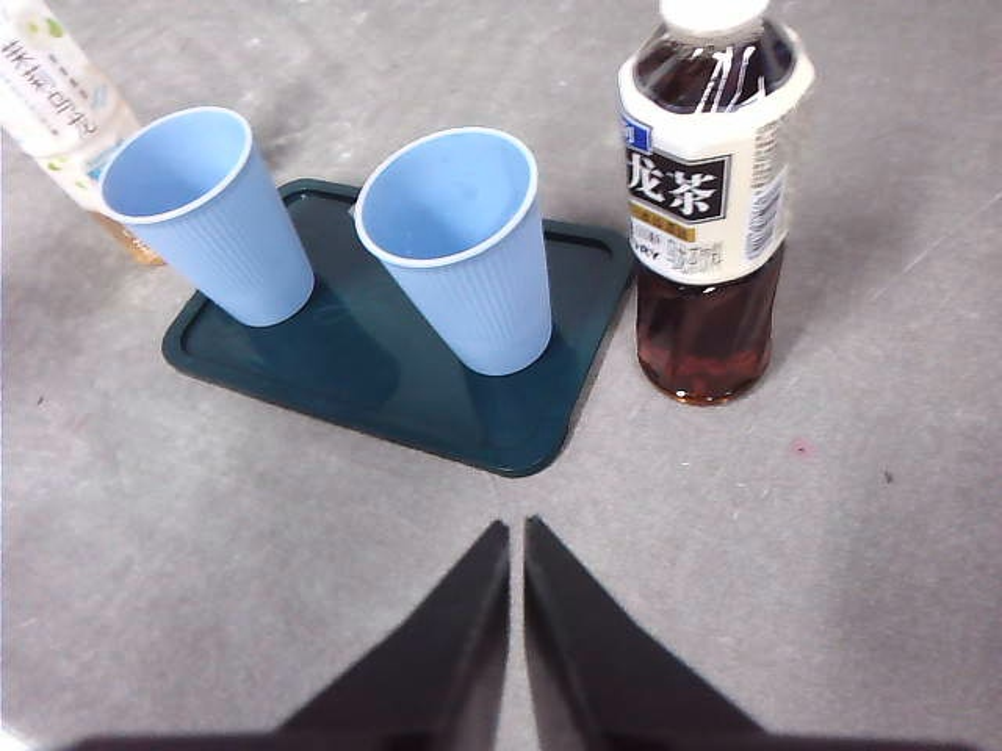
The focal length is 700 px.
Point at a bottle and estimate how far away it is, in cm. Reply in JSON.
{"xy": [714, 86], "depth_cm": 21.7}
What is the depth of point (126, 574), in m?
0.368
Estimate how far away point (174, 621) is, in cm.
34.9
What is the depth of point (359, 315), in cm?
42.6
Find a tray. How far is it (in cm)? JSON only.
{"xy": [356, 360], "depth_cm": 40.9}
